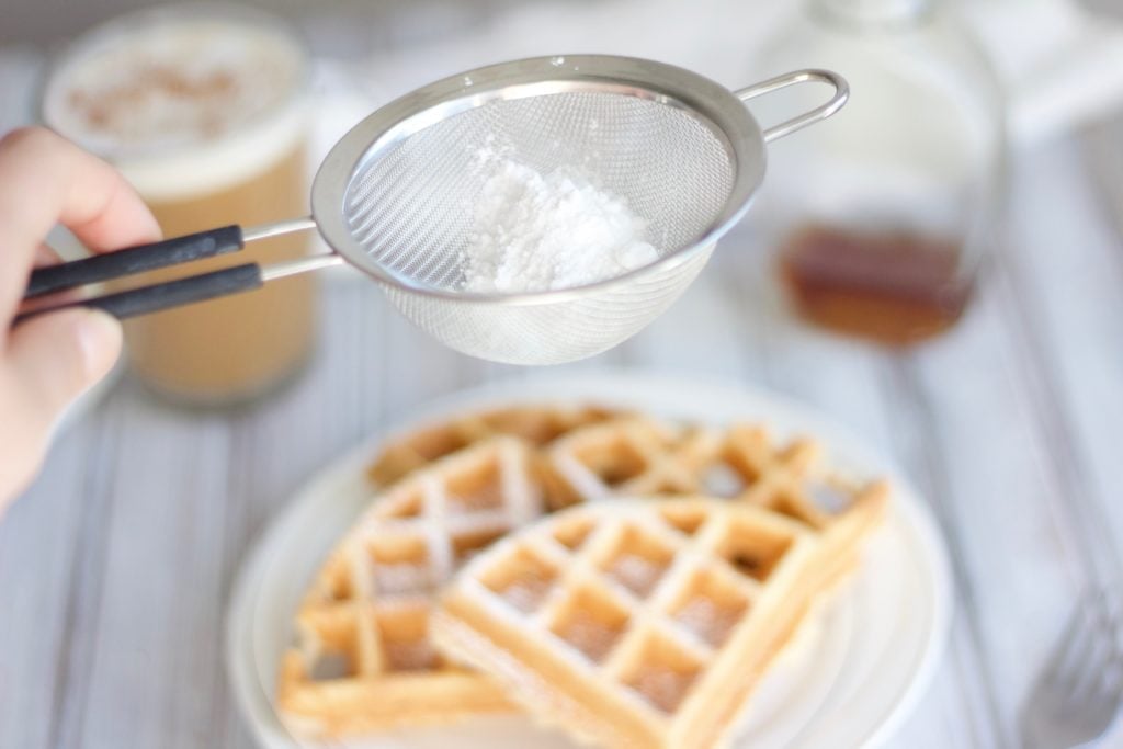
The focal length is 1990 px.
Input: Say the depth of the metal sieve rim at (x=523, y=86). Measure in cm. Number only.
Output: 54.3
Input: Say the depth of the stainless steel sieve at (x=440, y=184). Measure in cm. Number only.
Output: 56.1
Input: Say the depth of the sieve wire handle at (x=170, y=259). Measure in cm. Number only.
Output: 49.0
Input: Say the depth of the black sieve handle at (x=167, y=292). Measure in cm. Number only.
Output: 47.8
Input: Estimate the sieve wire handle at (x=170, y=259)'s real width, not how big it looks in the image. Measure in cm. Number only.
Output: 1.6
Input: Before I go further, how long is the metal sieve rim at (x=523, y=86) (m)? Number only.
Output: 0.119
